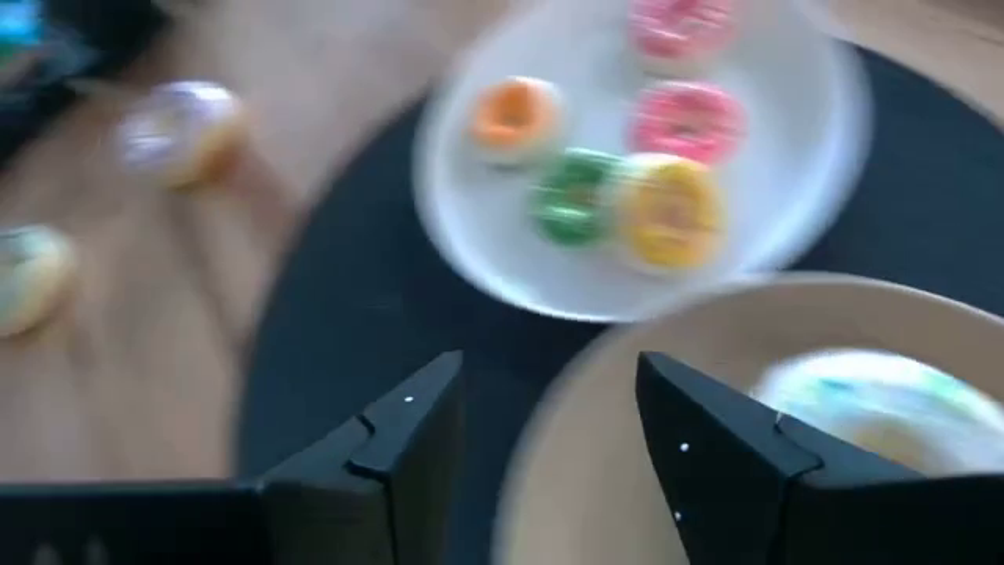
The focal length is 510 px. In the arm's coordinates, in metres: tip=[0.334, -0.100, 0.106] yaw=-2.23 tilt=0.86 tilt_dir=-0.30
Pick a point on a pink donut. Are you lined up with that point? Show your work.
Pink donut: pixel (687, 123)
Where the gripper would land if lowered straight down: (639, 439)
Offset right in the picture ≈ 0.039 m
Offset up in the picture ≈ 0.131 m
Picture right, in the arm's axes = (cos(yaw), sin(yaw)) = (cos(-2.23), sin(-2.23)) = (-0.612, -0.790)
Picture up, in the arm's axes = (-sin(yaw), cos(yaw)) = (0.790, -0.612)
Move = offset right * picture right + offset up * picture up = 0.039 * (-0.612, -0.790) + 0.131 * (0.790, -0.612) = (0.080, -0.111) m
Target = tip + move = (0.334, -0.100) + (0.080, -0.111) = (0.414, -0.211) m
Distance to move = sqrt(0.080^2 + (-0.111)^2) = 0.137 m
Lined up (within 0.02 m)? 0.137 >= 0.02, so no
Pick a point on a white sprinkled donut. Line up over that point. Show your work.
White sprinkled donut: pixel (879, 400)
Where the gripper would land if lowered straight down: (639, 439)
Offset right in the picture ≈ 0.078 m
Offset up in the picture ≈ 0.005 m
Picture right, in the arm's axes = (cos(yaw), sin(yaw)) = (cos(-2.23), sin(-2.23)) = (-0.612, -0.790)
Picture up, in the arm's axes = (-sin(yaw), cos(yaw)) = (0.790, -0.612)
Move = offset right * picture right + offset up * picture up = 0.078 * (-0.612, -0.790) + 0.005 * (0.790, -0.612) = (-0.044, -0.065) m
Target = tip + move = (0.334, -0.100) + (-0.044, -0.065) = (0.290, -0.165) m
Distance to move = sqrt((-0.044)^2 + (-0.065)^2) = 0.078 m
Lined up before the move (within 0.02 m)? 0.078 >= 0.02, so no
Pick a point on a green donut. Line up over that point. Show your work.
Green donut: pixel (29, 272)
Where the gripper would land if lowered straight down: (639, 439)
Offset right in the picture ≈ -0.412 m
Offset up in the picture ≈ 0.130 m
Picture right, in the arm's axes = (cos(yaw), sin(yaw)) = (cos(-2.23), sin(-2.23)) = (-0.612, -0.790)
Picture up, in the arm's axes = (-sin(yaw), cos(yaw)) = (0.790, -0.612)
Move = offset right * picture right + offset up * picture up = -0.412 * (-0.612, -0.790) + 0.130 * (0.790, -0.612) = (0.355, 0.246) m
Target = tip + move = (0.334, -0.100) + (0.355, 0.246) = (0.689, 0.146) m
Distance to move = sqrt(0.355^2 + 0.246^2) = 0.432 m
Lined up before the move (within 0.02 m)? 0.432 >= 0.02, so no
